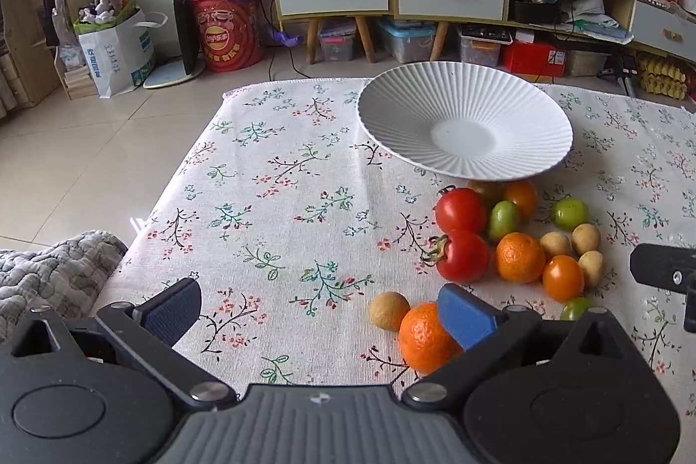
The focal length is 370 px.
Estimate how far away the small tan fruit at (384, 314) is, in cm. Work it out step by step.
Real span ≈ 2.3 cm
Edges: (378, 327), (397, 292)
Span in pixels = √((397 − 378)² + (327 − 292)²) = 40 px
Depth = focal length × real span ÷ span in pixels = 370 × 2.3 ÷ 40 = 21.3 cm
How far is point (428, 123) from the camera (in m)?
0.35
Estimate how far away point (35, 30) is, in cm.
135.8
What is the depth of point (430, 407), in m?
0.06
